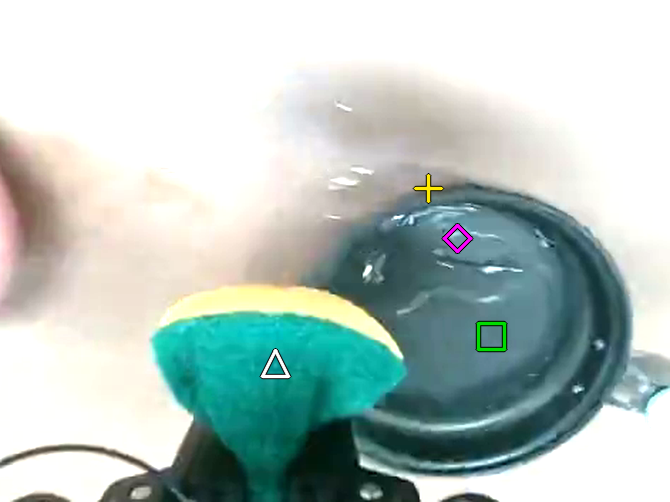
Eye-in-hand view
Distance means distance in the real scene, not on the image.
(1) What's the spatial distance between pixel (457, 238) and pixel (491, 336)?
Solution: 6.0 cm
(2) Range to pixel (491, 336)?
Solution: 29.5 cm
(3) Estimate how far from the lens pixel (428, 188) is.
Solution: 26.8 cm
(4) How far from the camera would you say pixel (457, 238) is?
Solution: 27.4 cm
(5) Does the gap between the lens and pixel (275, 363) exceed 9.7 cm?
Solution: yes
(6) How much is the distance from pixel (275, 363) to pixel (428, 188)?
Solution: 16.5 cm
